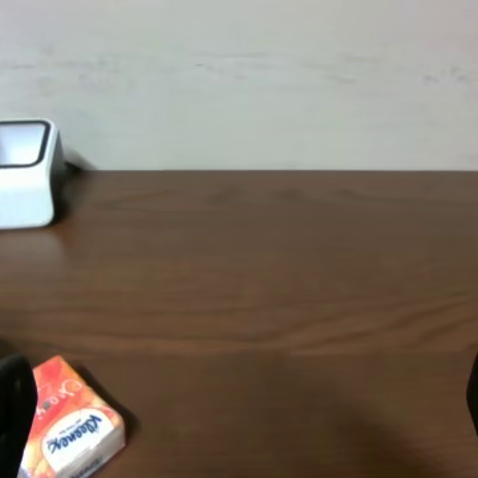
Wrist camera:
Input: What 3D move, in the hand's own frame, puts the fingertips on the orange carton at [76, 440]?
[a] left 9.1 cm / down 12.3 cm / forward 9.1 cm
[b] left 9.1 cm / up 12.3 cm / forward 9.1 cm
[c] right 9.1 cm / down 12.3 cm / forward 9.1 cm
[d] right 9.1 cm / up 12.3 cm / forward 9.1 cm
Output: a
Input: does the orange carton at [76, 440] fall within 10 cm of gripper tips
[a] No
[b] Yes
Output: a
